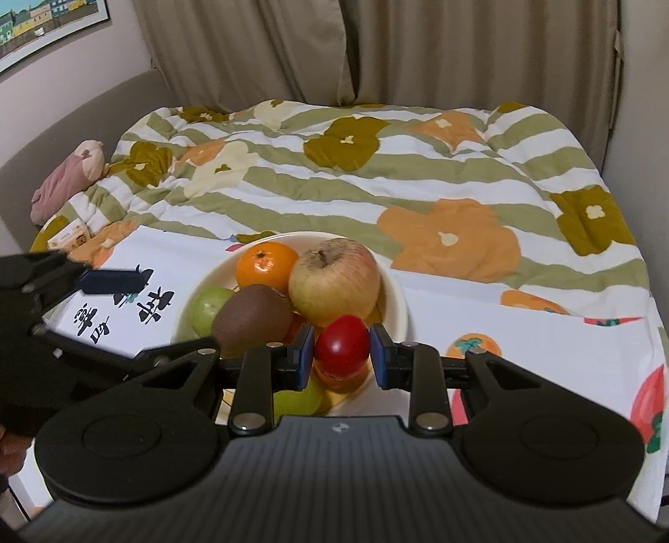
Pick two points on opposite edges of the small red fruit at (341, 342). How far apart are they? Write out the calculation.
True span ~ 2.8 cm
Opposite edges: (341, 316), (341, 379)
Span in pixels = 379 - 316 = 63 px
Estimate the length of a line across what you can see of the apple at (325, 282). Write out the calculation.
True span ~ 6.9 cm
Opposite edges: (289, 291), (378, 271)
Span in pixels = sqrt((378 - 289)**2 + (291 - 271)**2) = 91 px
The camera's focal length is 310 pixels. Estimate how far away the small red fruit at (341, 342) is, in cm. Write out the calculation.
Depth = focal length * true span / span in pixels = 310 * 2.8 / 63 = 13.8 cm
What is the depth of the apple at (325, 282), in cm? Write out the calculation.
Depth = focal length * true span / span in pixels = 310 * 6.9 / 91 = 23.5 cm
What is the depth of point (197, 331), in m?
0.240
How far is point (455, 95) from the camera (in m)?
1.022
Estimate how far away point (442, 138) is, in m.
0.834
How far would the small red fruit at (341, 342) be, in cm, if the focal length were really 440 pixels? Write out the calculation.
Depth = focal length * true span / span in pixels = 440 * 2.8 / 63 = 19.6 cm
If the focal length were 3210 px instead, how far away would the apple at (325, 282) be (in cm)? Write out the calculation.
Depth = focal length * true span / span in pixels = 3210 * 6.9 / 91 = 243.4 cm
